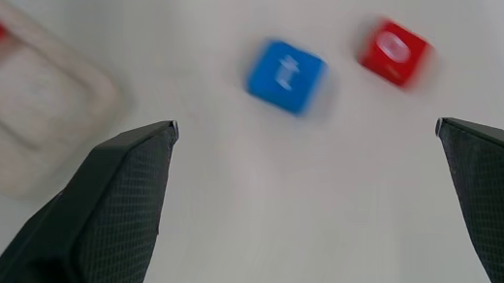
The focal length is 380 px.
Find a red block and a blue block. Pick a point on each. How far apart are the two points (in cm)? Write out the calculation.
Red block: pixel (395, 53), depth ≈ 20.6 cm
Blue block: pixel (283, 79), depth ≈ 19.1 cm
Gap across the image ≈ 6.2 cm
Depth gap = 20.6 − 19.1 = 1.5 cm
Distance = √(gap across the image² + depth gap²) = √(6.2² + 1.5²) = 6.4 cm
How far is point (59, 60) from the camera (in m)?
0.188
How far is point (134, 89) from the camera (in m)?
0.187
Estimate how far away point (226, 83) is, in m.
0.196
